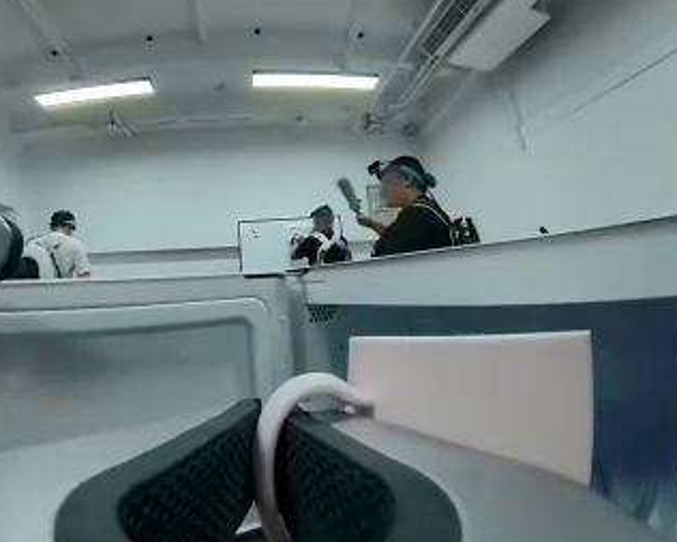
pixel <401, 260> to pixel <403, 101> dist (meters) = 4.0
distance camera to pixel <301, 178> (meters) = 4.0
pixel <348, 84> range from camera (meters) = 2.8
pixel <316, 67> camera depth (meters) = 3.0
